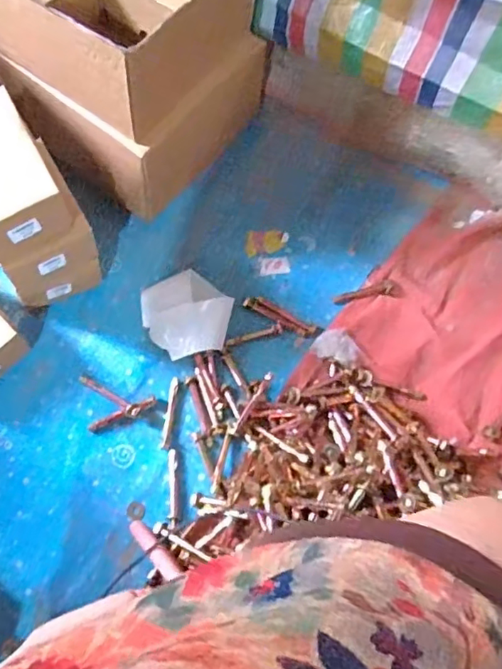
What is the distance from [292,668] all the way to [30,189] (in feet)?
2.022

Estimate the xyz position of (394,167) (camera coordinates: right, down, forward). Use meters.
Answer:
(0.261, -0.314, 1.044)

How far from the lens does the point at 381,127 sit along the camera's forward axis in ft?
3.333

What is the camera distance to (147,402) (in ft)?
2.765

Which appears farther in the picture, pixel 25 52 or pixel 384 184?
pixel 384 184

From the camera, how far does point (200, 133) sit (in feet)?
2.955

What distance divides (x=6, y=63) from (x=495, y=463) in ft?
3.282

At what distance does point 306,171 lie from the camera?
102.3cm

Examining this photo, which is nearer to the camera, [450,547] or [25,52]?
[450,547]

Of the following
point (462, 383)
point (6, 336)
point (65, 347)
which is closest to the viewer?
point (6, 336)

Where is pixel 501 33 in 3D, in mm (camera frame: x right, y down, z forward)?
(309, -380, 709)

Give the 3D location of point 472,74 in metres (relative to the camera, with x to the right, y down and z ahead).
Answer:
(0.301, -0.361, 0.780)

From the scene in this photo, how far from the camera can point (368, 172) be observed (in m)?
1.035

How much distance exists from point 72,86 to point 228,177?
12.95 inches

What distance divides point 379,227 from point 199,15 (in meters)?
0.489

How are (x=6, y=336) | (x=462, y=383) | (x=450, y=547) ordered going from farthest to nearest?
(x=462, y=383) → (x=6, y=336) → (x=450, y=547)

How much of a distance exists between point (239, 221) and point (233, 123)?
17.9 cm

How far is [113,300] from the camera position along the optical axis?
2.892 feet

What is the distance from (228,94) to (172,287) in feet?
1.107

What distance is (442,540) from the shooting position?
19.8 centimetres

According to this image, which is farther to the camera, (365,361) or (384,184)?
(384,184)

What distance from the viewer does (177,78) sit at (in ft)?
2.438

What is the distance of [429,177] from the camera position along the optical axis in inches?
41.36
